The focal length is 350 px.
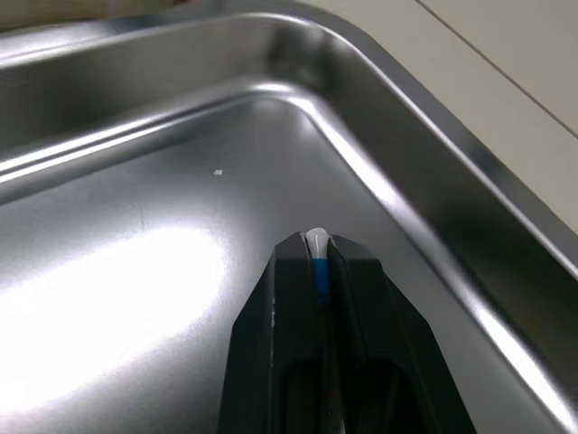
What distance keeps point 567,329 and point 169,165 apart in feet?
0.424

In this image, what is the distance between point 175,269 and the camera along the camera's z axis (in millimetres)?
102

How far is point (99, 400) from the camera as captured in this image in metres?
0.084

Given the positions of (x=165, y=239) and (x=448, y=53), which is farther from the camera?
(x=448, y=53)

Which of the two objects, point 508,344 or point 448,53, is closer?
point 508,344

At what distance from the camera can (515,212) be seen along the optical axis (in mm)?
97

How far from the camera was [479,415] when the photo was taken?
9.5 centimetres

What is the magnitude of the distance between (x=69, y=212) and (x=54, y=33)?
5.3cm

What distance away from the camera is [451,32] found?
0.614 feet

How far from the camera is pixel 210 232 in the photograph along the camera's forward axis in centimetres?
11.0

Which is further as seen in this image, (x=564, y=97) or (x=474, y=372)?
(x=564, y=97)

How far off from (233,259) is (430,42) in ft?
0.513

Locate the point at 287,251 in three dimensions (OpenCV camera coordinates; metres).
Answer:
(0.000, 0.007, 0.082)

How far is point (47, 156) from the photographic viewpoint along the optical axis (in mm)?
111

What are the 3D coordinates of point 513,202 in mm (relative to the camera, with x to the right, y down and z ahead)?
(64, -5, 98)

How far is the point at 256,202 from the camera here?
4.66 inches

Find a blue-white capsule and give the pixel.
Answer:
(316,252)
